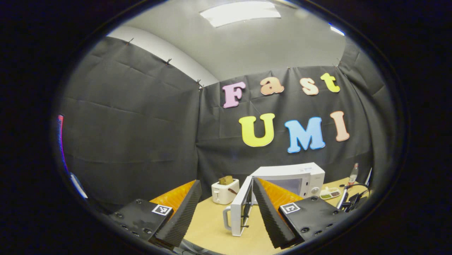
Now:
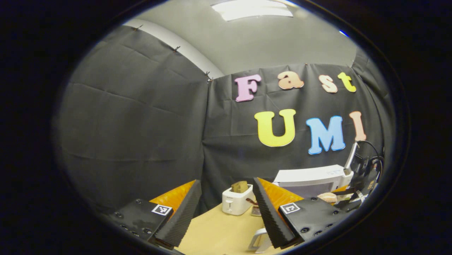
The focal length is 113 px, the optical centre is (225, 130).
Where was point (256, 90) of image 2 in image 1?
[241, 97]
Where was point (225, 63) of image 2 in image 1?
[216, 68]
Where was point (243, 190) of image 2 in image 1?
[228, 182]
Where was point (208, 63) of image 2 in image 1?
[200, 69]
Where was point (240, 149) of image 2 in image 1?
[227, 149]
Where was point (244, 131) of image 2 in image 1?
[230, 134]
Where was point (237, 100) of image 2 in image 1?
[224, 106]
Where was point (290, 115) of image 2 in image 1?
[269, 118]
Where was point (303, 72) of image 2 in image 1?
[285, 76]
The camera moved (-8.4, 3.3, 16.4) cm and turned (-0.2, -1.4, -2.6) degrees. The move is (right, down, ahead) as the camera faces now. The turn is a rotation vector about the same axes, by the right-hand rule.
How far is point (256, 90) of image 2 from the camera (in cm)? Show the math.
Match in image 1: (241, 97)
Lens distortion: too large to triangulate
Depth ≈ 103.2 cm
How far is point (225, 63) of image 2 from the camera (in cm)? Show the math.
Match in image 1: (216, 68)
Lens distortion: too large to triangulate
Depth ≈ 246.3 cm
